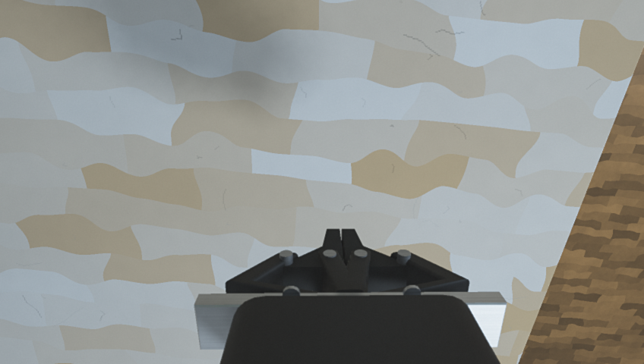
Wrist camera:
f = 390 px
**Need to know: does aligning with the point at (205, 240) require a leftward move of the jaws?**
Yes.

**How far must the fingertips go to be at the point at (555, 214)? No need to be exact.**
17cm.

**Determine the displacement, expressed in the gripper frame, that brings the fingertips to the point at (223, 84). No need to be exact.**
Left 6cm, then up 5cm, then forward 8cm.

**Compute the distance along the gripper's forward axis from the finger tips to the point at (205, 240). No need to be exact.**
8cm.

